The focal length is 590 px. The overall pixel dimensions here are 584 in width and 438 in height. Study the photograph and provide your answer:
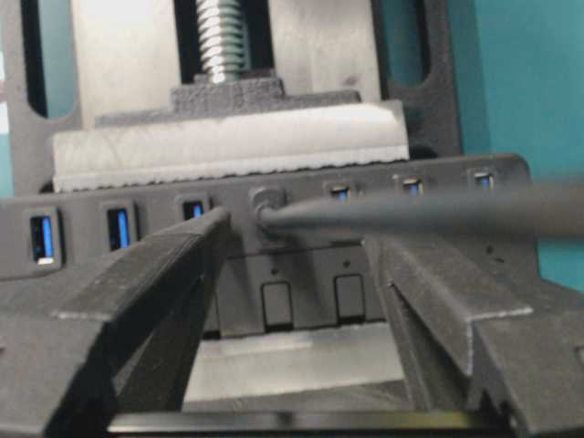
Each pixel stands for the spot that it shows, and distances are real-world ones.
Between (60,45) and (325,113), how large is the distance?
117mm

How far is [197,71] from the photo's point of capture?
21.0cm

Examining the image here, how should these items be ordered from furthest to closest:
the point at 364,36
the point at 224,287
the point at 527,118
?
the point at 527,118 → the point at 364,36 → the point at 224,287

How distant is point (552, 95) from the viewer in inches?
9.05

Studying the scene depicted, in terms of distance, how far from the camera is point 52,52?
0.738 ft

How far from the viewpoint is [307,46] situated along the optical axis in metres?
0.20

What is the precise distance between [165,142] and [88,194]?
0.03 meters

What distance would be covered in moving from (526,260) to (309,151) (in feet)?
0.25

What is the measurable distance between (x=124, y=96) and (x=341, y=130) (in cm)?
7.4

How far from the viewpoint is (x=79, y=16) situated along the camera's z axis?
19.4 cm

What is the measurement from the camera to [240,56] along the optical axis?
183 millimetres

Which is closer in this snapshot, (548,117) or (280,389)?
(280,389)

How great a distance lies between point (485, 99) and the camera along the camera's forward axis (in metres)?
0.23

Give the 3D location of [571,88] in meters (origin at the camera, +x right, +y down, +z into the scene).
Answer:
(0.110, -0.053, 0.230)

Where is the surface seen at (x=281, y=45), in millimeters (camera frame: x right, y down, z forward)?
(-2, -60, 196)

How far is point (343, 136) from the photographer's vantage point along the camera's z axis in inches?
6.75

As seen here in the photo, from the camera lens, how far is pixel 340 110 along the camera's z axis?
0.17 meters

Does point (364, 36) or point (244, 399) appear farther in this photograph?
point (364, 36)

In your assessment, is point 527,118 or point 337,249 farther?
point 527,118

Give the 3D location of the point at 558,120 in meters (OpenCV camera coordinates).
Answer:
(0.105, -0.041, 0.230)

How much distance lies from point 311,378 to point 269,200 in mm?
53

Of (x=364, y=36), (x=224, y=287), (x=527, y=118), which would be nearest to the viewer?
(x=224, y=287)

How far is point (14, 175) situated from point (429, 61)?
15.7 centimetres
